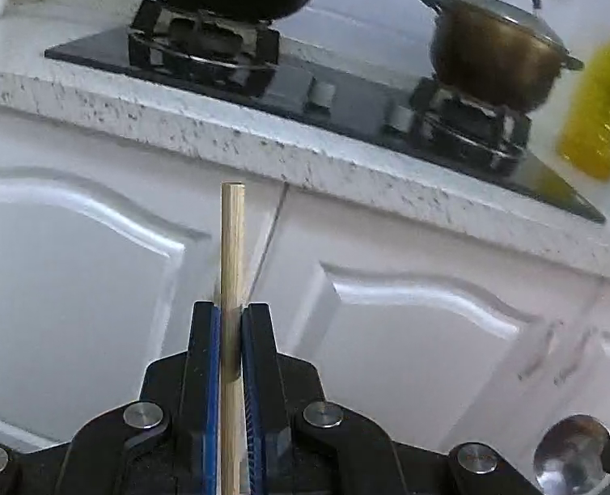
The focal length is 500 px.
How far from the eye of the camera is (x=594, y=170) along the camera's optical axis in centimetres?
96.4

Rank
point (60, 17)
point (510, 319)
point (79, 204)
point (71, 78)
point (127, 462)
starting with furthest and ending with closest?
point (60, 17), point (510, 319), point (79, 204), point (71, 78), point (127, 462)

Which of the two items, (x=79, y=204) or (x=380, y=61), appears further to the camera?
(x=380, y=61)

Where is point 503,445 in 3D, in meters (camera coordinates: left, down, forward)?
(-0.343, 0.334, 0.750)

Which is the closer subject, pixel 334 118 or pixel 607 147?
pixel 334 118

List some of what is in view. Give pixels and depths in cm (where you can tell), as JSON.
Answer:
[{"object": "yellow oil bottle", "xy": [607, 102], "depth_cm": 91.0}, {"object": "black stove", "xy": [315, 86]}, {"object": "speckled white counter", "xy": [153, 94], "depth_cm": 47.1}, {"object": "white cupboard doors", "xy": [72, 288], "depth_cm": 57.3}, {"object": "lid", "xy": [508, 12], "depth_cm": 63.9}]

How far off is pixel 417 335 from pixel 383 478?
56.7 cm

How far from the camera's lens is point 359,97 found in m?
0.741

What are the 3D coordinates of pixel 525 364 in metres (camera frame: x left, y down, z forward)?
(-0.319, 0.170, 0.653)

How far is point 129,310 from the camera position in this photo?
1.932 feet

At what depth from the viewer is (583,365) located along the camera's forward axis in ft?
2.183

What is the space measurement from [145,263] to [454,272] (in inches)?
14.18

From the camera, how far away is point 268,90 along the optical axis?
23.22 inches

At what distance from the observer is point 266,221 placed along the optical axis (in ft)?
1.743

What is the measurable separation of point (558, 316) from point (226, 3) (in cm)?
62.5

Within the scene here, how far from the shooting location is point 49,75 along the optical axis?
1.425ft

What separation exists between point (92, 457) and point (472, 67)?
74.7 cm

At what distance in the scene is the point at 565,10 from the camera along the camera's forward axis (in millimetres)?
940
